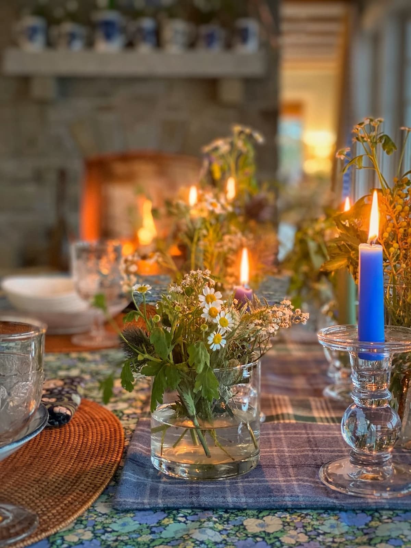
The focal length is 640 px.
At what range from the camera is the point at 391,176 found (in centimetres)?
87

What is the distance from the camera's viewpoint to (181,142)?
12.7 ft

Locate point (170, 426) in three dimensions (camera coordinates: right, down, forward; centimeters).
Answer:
(-4, 16, 65)

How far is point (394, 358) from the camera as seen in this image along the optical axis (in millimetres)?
712

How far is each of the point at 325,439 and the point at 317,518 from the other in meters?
0.17

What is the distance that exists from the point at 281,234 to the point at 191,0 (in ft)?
8.72

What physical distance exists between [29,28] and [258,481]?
3.58m

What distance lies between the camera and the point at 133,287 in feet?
2.35

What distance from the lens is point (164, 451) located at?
66 centimetres

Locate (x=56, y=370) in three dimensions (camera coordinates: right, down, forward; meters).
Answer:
(-0.25, 0.16, 1.09)

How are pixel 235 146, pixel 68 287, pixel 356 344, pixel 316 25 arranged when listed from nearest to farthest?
pixel 356 344, pixel 235 146, pixel 68 287, pixel 316 25

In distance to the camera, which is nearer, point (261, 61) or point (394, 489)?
point (394, 489)

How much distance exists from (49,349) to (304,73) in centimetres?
844

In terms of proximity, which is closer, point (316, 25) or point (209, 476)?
point (209, 476)

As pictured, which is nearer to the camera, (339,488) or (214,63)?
(339,488)

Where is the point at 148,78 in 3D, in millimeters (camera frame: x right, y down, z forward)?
(-339, -1162, 3799)

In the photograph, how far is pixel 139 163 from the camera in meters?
4.14

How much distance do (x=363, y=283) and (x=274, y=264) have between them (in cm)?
49

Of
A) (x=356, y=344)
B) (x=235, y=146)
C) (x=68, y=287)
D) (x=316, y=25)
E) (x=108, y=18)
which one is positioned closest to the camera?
(x=356, y=344)

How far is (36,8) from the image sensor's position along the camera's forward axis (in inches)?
146

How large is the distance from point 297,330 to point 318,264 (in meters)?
0.30

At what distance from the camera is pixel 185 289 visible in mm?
664

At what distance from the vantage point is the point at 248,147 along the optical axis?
1.16 meters
